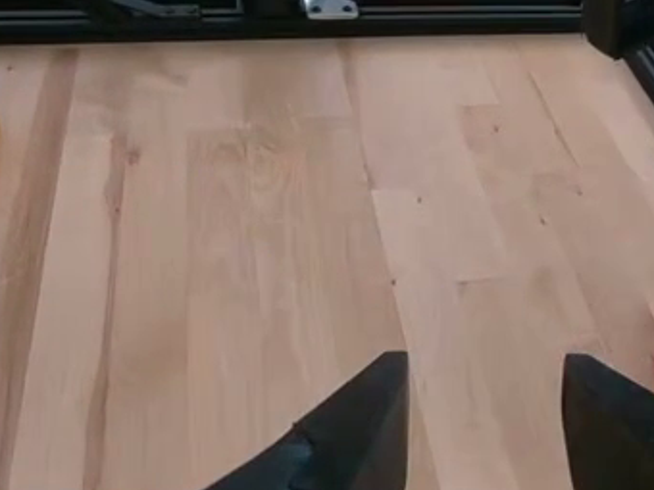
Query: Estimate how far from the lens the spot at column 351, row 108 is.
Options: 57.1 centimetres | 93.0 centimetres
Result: 57.1 centimetres
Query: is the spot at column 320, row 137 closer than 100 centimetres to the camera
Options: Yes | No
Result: Yes
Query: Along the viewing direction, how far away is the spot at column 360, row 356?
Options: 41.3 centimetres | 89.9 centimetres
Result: 41.3 centimetres
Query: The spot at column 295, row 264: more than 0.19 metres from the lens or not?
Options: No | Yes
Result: Yes
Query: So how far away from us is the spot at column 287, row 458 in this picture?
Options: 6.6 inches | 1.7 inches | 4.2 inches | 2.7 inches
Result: 2.7 inches
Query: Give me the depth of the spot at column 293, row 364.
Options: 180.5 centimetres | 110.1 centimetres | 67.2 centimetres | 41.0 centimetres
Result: 41.0 centimetres
